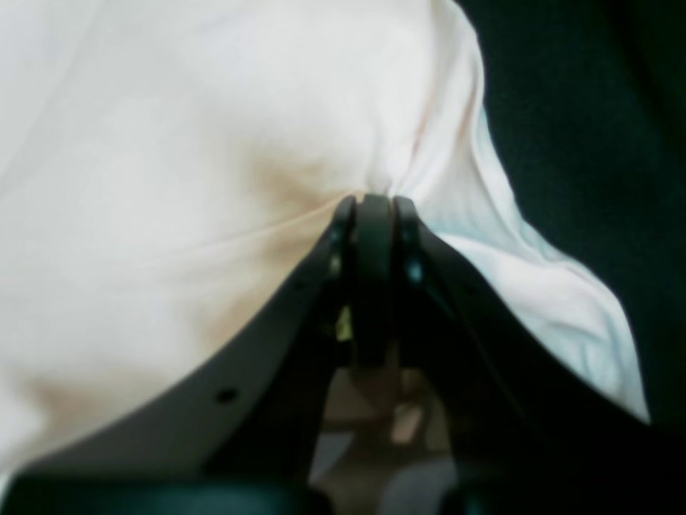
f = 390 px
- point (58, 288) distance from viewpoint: 12.7 centimeters
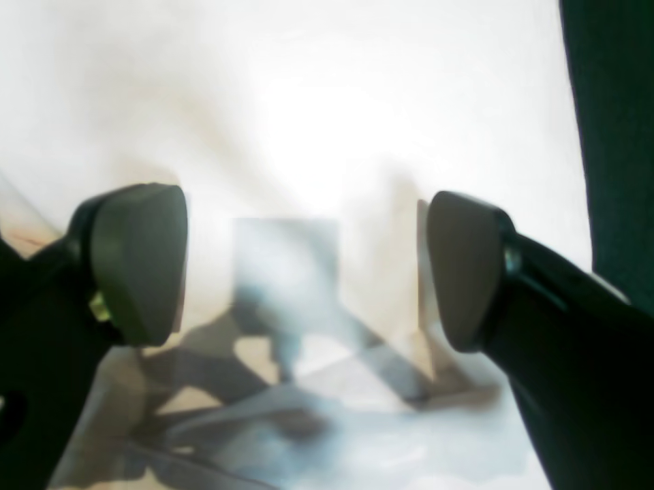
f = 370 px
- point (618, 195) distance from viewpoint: 13.5 centimeters
